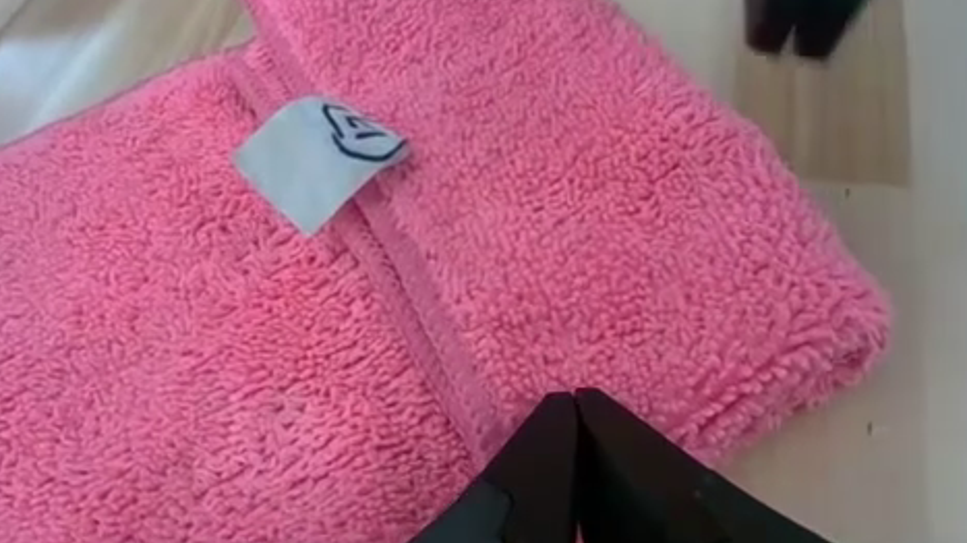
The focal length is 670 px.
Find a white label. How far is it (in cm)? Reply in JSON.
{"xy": [315, 158], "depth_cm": 14.0}
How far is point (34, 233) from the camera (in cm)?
15.6
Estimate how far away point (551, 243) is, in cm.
12.8
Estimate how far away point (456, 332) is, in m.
0.123
